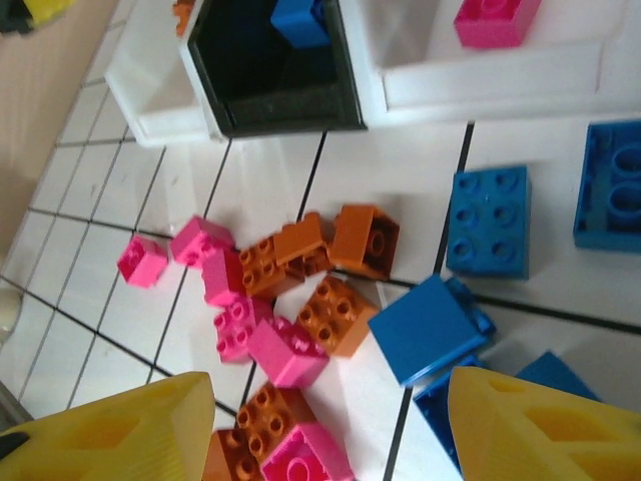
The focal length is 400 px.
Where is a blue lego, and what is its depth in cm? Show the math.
Pixel: (488, 237)
Opposite edges: (487, 276), (490, 170)
Size in pixels = sqrt((490 - 487)^2 + (276 - 170)^2) = 106 px
Physical size: about 4.8 cm
Depth = focal length * physical size / size in pixels = 400 * 4.8 / 106 = 18.1 cm
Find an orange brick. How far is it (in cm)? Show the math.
Pixel: (337, 313)
Opposite edges: (311, 298), (364, 338)
Size in pixels = sqrt((364 - 311)^2 + (338 - 298)^2) = 66 px
Physical size: about 3.5 cm
Depth = focal length * physical size / size in pixels = 400 * 3.5 / 66 = 21.2 cm
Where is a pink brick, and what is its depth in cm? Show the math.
Pixel: (143, 263)
Opposite edges: (129, 284), (155, 242)
Size in pixels = sqrt((155 - 129)^2 + (284 - 242)^2) = 49 px
Physical size: about 4.0 cm
Depth = focal length * physical size / size in pixels = 400 * 4.0 / 49 = 32.7 cm
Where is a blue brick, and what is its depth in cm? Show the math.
Pixel: (608, 207)
Opposite edges: (607, 123), (607, 250)
Size in pixels = 250 - 123 = 127 px
Physical size: about 5.0 cm
Depth = focal length * physical size / size in pixels = 400 * 5.0 / 127 = 15.7 cm
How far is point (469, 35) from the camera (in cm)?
20.8
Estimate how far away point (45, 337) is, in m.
0.418
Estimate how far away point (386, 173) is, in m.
0.236
